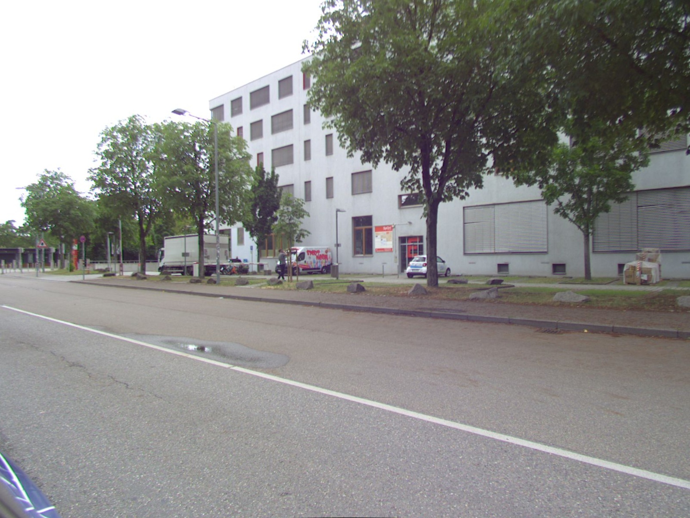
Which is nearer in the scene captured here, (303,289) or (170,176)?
(303,289)

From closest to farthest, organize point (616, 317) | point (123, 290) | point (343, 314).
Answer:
point (616, 317) → point (343, 314) → point (123, 290)

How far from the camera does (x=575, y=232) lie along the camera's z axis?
26361mm

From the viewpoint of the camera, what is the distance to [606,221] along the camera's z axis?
25349mm

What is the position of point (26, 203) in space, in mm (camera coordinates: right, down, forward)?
(-34595, -5900, 47259)

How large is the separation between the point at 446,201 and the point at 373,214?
20.4 metres

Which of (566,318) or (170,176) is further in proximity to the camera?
(170,176)

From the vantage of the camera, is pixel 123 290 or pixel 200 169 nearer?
pixel 123 290

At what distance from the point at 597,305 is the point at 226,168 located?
22.6 meters

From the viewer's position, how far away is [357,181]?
124 feet

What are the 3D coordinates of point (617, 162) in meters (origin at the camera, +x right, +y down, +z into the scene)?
(15.91, -5.50, 24.87)

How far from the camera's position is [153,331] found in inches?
377

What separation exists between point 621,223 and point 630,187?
3.78 meters

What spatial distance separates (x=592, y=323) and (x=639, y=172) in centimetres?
2064

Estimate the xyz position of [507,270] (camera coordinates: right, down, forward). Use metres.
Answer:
(11.20, 0.81, 29.50)

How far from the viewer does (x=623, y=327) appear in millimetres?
8050

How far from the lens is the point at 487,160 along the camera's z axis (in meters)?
13.8

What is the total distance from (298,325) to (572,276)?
22.5m

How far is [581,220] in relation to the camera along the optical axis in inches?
914

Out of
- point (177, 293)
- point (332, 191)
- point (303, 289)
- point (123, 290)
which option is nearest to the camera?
point (303, 289)

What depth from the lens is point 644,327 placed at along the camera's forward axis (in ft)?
25.8

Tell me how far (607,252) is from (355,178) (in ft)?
67.2

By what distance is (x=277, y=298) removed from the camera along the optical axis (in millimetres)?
15433
